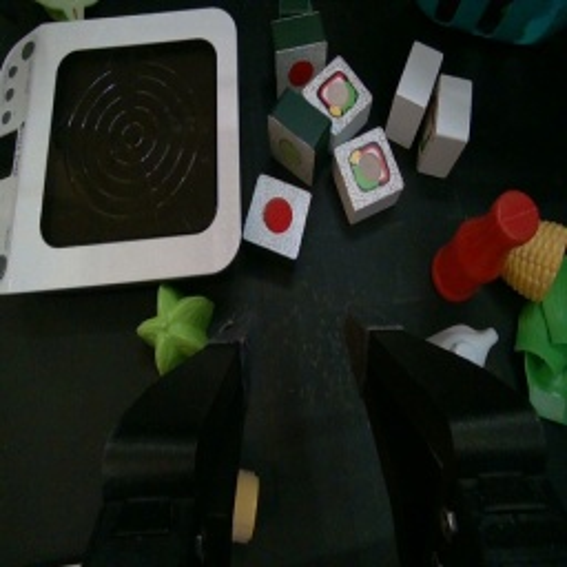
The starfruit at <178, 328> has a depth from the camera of 21.2 centimetres.
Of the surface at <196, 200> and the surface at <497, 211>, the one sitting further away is the surface at <196, 200>.
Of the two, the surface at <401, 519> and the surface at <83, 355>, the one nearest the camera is the surface at <401, 519>.
